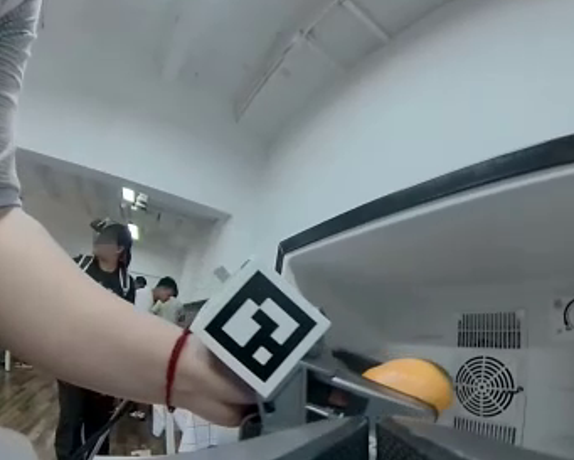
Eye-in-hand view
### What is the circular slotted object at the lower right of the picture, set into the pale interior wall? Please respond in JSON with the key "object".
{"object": "round vent grille"}

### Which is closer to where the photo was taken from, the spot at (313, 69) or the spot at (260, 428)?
The spot at (260, 428).

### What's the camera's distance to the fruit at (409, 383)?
15.8 centimeters.

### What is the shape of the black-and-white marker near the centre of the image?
The marker is square and appears tilted.

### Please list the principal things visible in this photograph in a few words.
Forearm, bracelet, patterned marker, orange fruit, vents, people, ceiling lights

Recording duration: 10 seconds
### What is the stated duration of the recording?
The stated duration of the recording is 10 seconds.

